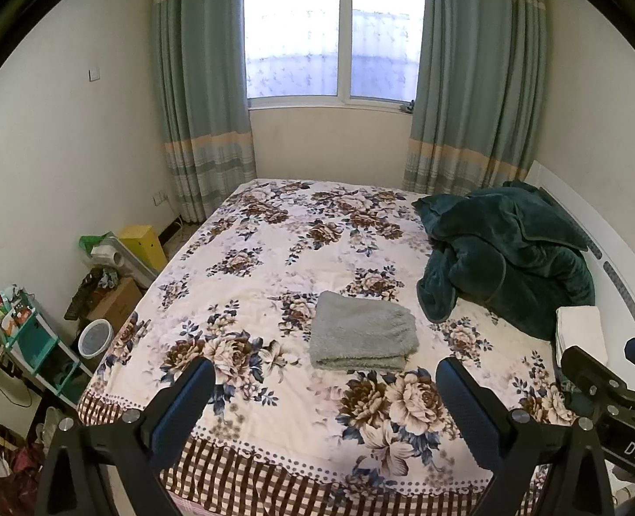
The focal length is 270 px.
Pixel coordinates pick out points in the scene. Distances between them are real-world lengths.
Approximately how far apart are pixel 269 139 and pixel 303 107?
1.118 feet

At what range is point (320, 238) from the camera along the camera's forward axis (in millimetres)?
1183

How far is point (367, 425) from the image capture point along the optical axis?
0.563 m

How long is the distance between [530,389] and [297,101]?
6.607 feet

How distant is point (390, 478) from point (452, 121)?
1764 mm

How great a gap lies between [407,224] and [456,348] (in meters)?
0.692

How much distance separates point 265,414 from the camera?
58.2cm

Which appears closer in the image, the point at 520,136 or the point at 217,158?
the point at 520,136

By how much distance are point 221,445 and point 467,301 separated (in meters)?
0.935

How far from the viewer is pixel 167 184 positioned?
1.926m

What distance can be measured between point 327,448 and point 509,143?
1.864 meters

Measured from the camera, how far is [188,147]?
5.691 ft

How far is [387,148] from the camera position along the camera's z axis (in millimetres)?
1631

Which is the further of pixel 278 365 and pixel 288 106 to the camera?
pixel 288 106

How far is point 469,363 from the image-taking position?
69.4 cm

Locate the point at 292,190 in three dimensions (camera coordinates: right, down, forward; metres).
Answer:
(-0.148, -0.407, 1.575)

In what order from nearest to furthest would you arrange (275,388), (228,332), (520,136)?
1. (275,388)
2. (228,332)
3. (520,136)

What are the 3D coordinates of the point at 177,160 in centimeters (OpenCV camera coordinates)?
(-109.2, -77.9, 178.4)

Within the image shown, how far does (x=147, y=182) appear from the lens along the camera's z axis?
170.0cm

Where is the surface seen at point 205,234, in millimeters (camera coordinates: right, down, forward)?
(-556, -125, 1245)

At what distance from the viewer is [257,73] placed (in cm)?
156.9

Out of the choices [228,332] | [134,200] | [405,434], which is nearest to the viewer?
[405,434]
